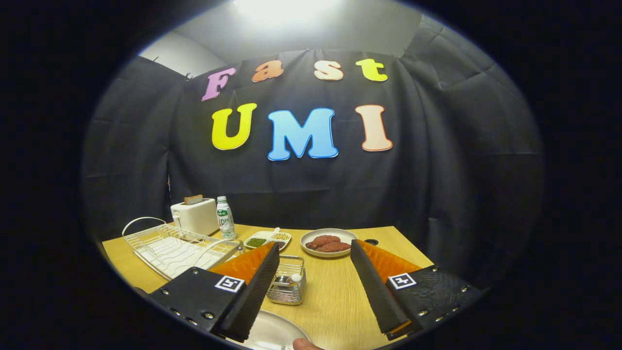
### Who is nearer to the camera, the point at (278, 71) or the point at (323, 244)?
The point at (323, 244) is in front.

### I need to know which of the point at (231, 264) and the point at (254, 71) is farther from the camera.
The point at (254, 71) lies farther out.

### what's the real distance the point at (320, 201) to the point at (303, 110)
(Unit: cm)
Approximately 55.0 centimeters.

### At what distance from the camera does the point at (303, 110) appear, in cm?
The camera is 76.4 centimeters from the point at (303, 110).

